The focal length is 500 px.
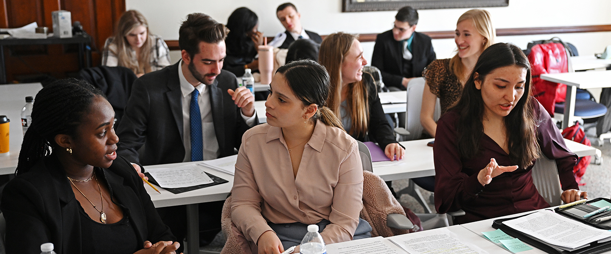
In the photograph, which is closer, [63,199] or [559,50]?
[63,199]

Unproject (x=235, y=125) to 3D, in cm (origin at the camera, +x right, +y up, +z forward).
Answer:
(-37, 1, 262)

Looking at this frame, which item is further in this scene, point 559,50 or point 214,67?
point 559,50

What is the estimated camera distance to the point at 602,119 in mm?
4777

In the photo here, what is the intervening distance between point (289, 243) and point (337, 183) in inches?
10.5

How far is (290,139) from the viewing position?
1.81 metres

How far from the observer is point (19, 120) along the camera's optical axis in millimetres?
2885

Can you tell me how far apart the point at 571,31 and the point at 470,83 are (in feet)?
17.4

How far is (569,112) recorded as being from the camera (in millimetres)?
4043

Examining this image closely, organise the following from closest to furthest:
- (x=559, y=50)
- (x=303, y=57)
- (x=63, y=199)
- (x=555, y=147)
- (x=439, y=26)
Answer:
(x=63, y=199)
(x=555, y=147)
(x=303, y=57)
(x=559, y=50)
(x=439, y=26)

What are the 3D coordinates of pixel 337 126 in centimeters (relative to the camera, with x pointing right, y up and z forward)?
(12, 0, 190)

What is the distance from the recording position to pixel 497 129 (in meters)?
2.05

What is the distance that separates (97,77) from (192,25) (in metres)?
1.14

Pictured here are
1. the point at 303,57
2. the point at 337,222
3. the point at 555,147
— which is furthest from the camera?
the point at 303,57

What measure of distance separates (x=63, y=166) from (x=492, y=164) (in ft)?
4.55

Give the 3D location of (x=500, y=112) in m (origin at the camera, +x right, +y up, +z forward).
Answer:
(0.78, 0.06, 1.98)

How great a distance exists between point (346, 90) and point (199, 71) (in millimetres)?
776

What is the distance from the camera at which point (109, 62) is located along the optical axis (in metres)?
4.36

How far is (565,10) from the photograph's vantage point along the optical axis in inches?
253

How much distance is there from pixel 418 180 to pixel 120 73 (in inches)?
81.3

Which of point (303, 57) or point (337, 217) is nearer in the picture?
point (337, 217)

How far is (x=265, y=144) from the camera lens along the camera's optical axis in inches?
70.3

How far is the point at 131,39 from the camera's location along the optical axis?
14.5 feet
